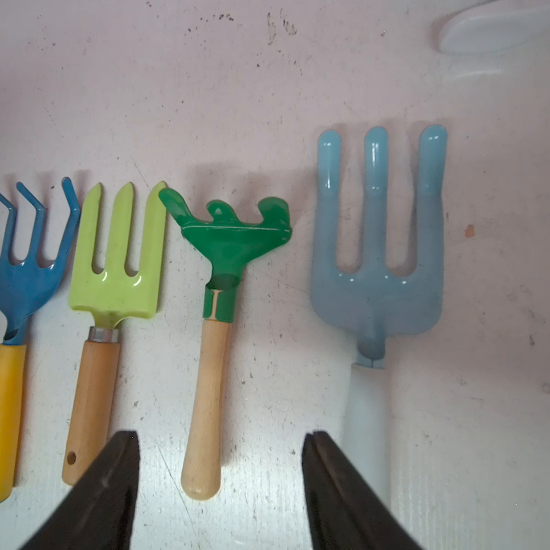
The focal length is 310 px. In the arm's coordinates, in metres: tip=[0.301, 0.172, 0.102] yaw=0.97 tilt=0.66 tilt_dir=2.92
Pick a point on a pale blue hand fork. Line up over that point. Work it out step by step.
Pale blue hand fork: at (380, 304)
Spot straight below the gripper: (272, 389)
Gap right in the picture: about 0.059 m
Gap up in the picture: about 0.045 m
Picture right, in the arm's axes = (cos(yaw), sin(yaw)) = (cos(0.97), sin(0.97)) = (0.565, 0.825)
Picture up, in the arm's axes = (-sin(yaw), cos(yaw)) = (-0.825, 0.565)
Move = gap right * picture right + gap up * picture up = 0.059 * (0.565, 0.825) + 0.045 * (-0.825, 0.565) = (-0.004, 0.074) m
Target = tip + move = (0.301, 0.172) + (-0.004, 0.074) = (0.297, 0.246) m
Distance to move = sqrt((-0.004)^2 + 0.074^2) = 0.074 m
Already lined up (within 0.02 m)? 0.074 >= 0.02, so no
